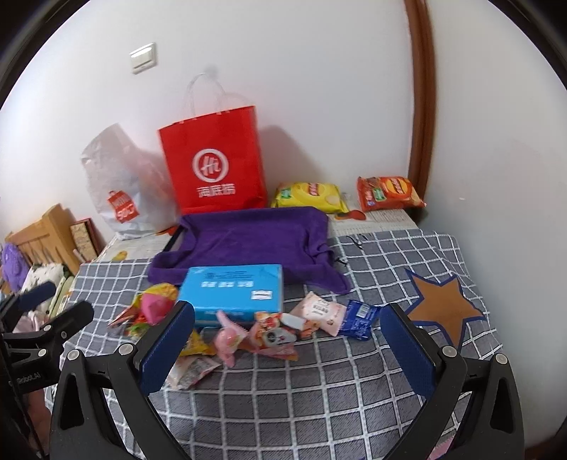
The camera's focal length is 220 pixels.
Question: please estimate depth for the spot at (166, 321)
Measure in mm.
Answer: 83 mm

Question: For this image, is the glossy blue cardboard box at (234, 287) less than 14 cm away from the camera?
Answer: nope

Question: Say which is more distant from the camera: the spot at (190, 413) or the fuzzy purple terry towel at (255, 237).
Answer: the fuzzy purple terry towel at (255, 237)

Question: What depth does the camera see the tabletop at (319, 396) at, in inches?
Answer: 8.4 in

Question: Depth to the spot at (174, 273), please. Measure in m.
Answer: 0.357 m

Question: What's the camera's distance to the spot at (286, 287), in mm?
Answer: 368 mm

